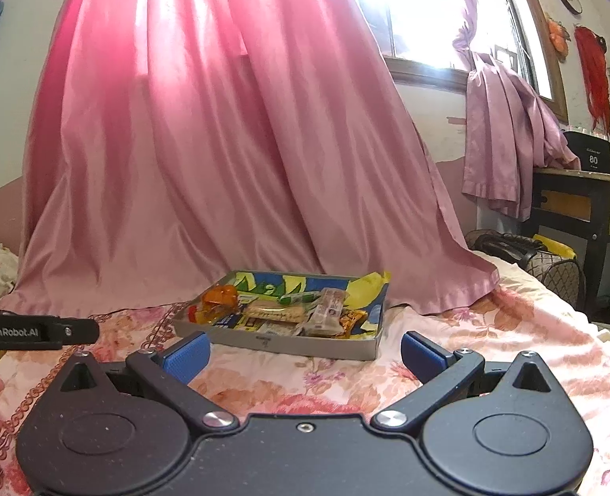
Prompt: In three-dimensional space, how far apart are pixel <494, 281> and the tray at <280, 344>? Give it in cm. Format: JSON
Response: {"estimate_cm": 36.7}

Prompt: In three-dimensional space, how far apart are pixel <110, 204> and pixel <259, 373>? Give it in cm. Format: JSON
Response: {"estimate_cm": 56.8}

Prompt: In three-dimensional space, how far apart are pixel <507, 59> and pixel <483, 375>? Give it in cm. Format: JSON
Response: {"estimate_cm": 120.6}

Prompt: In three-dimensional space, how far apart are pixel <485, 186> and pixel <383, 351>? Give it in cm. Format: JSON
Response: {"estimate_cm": 63.8}

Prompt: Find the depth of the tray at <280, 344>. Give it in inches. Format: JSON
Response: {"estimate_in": 16.2}

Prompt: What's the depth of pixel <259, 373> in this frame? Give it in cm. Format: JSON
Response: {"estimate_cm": 37.9}

